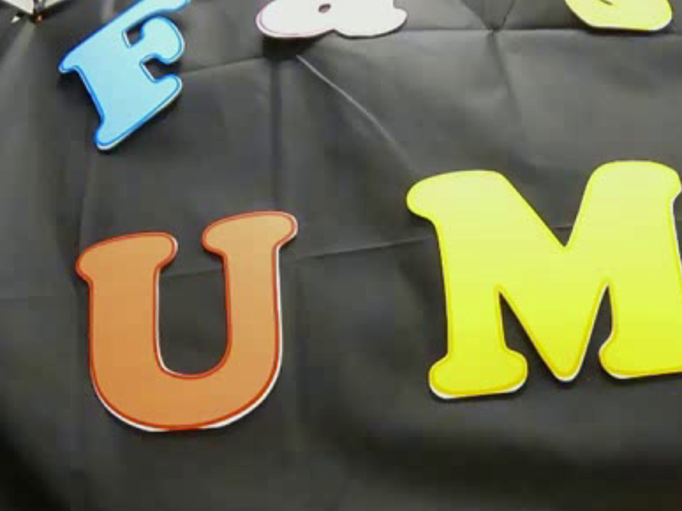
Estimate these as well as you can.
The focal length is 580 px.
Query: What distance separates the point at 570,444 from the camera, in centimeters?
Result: 58.7
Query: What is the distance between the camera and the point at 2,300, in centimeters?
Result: 76.9
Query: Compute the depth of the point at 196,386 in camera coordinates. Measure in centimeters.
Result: 70.3
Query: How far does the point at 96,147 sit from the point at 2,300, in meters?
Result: 0.321
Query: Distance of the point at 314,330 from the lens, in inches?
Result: 27.8
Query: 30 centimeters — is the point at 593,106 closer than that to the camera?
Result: No.
